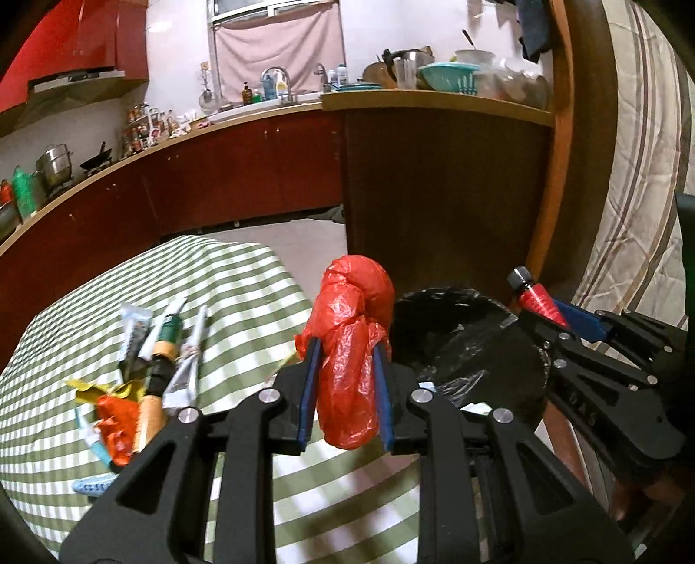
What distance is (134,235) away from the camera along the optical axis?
4.525ft

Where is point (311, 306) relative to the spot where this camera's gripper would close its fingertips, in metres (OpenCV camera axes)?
(-0.032, -0.011, 0.114)

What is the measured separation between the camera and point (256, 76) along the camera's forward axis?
1604 millimetres

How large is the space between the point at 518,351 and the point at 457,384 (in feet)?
0.294

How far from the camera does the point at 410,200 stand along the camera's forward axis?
0.601 metres

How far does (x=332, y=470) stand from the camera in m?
0.130

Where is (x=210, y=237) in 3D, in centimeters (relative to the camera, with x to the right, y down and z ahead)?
(-99.2, -31.9, 175.2)

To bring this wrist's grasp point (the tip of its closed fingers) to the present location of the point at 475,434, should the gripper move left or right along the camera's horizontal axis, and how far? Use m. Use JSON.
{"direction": "right", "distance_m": 0.039}

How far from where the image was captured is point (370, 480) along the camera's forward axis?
0.123m

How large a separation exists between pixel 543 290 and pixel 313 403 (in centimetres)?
16.8

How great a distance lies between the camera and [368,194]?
0.592m

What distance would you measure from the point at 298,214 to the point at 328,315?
5.941 feet

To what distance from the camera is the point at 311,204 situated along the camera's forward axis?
1.744 meters

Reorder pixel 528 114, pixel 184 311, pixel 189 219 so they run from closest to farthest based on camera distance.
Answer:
pixel 184 311
pixel 528 114
pixel 189 219

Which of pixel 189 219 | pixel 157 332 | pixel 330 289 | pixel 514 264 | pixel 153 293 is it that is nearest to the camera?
pixel 330 289

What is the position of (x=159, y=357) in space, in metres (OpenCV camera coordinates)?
(-0.158, 0.065, 0.179)

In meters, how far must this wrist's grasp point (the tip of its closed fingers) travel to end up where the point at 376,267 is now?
0.046

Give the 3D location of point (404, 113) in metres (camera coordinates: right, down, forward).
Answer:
(0.119, -0.350, 0.472)

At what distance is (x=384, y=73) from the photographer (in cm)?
135.2

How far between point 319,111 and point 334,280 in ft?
5.232

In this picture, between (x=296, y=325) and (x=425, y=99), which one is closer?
(x=296, y=325)

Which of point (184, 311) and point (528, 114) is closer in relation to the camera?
point (184, 311)

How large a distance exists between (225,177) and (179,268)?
1488 mm

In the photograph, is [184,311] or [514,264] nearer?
[184,311]

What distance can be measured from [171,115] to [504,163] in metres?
2.332

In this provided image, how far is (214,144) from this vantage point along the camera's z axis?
1.393m

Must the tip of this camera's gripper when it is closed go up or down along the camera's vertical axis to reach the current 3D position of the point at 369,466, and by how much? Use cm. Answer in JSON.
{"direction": "down", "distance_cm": 7.5}
